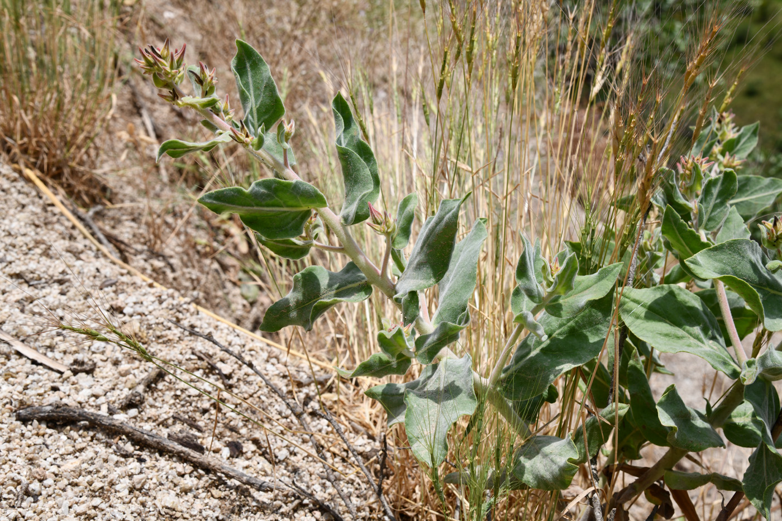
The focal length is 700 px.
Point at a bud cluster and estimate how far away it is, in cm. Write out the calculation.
Location: (163, 65)
Edge pixels: (139, 48), (184, 78)
Apparent size = sqrt((184 - 139)**2 + (78 - 48)**2) = 54 px
Actual size ~ 2.3 cm
Distance = focal length * actual size / apparent size = 700 * 2.3 / 54 = 29.8 cm
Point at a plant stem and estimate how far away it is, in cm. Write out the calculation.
Location: (332, 224)
Edge pixels: (205, 109), (433, 329)
Apparent size = sqrt((433 - 205)**2 + (329 - 109)**2) = 317 px
Actual size ~ 15.6 cm
Distance = focal length * actual size / apparent size = 700 * 15.6 / 317 = 34.4 cm
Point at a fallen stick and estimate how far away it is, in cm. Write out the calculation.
Location: (138, 439)
Edge pixels: (17, 411), (272, 486)
Apparent size = sqrt((272 - 17)**2 + (486 - 411)**2) = 266 px
Actual size ~ 16.2 cm
Distance = focal length * actual size / apparent size = 700 * 16.2 / 266 = 42.6 cm
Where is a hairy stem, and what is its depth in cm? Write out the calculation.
Location: (729, 322)
Edge pixels: (715, 278), (743, 365)
Apparent size = sqrt((743 - 715)**2 + (365 - 278)**2) = 91 px
Actual size ~ 4.9 cm
Distance = focal length * actual size / apparent size = 700 * 4.9 / 91 = 37.7 cm
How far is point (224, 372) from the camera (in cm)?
49.6
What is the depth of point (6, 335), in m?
0.462
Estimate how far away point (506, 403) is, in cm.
37.1
